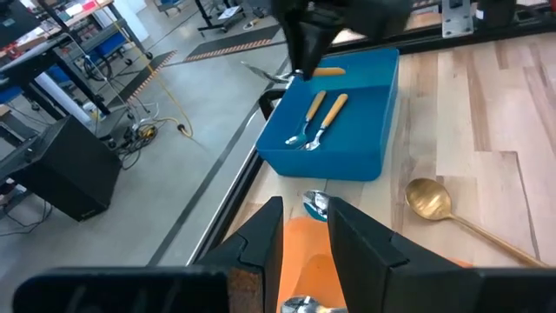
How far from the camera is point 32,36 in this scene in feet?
8.46

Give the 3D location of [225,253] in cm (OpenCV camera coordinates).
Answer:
(-1.2, 2.1, 6.3)

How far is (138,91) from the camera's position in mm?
3653

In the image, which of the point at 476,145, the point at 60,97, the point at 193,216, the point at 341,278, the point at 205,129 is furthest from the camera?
the point at 60,97

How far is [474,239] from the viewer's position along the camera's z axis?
29.2 centimetres

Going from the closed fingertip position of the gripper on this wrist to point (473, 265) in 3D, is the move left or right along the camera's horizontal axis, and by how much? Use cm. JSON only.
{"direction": "right", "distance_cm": 18.8}

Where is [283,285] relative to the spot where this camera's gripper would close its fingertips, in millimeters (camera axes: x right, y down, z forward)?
(-6, 130, 221)

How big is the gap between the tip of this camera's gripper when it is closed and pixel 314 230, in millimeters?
215

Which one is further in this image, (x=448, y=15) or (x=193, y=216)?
(x=193, y=216)

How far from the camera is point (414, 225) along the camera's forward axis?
32.5 cm

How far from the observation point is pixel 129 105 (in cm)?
328.7

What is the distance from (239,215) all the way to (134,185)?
205.8cm

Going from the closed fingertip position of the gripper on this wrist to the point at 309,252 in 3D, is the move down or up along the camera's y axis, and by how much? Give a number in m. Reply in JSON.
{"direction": "down", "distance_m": 0.095}

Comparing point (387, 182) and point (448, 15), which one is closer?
point (387, 182)

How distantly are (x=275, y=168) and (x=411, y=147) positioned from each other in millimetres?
202

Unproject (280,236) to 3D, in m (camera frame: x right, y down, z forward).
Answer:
(0.000, 0.023, 0.083)

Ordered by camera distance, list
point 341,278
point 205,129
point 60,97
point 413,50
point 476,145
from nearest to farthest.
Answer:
point 341,278 → point 476,145 → point 413,50 → point 205,129 → point 60,97

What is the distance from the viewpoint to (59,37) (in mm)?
2523

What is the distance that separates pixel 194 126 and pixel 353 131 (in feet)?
7.33

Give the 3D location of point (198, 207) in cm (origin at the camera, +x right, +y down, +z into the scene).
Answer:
(-50.9, 29.9, 174.6)

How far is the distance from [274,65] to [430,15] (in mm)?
2257

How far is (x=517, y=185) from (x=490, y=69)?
24.1 cm

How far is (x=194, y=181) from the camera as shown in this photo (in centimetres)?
195.1

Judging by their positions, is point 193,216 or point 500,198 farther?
point 193,216

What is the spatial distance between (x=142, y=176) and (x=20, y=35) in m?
1.60

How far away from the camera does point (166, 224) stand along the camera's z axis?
5.706ft

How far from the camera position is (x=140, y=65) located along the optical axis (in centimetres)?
437.9
